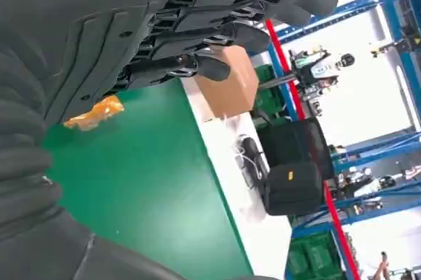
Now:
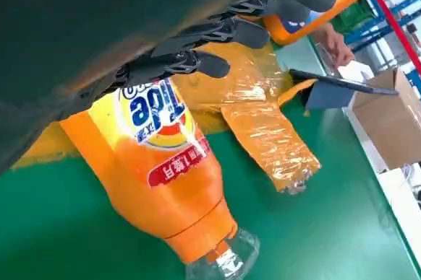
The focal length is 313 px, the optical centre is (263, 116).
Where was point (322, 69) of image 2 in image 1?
hidden
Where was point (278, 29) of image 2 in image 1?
out of view
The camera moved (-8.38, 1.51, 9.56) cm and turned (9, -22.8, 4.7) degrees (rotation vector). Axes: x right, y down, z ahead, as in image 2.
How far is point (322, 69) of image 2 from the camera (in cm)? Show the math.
In image 1: hidden, so can't triangulate
Estimated depth ≈ 67.1 cm
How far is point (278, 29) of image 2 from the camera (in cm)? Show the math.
In image 1: out of view, so can't triangulate
Estimated depth ≈ 53.7 cm
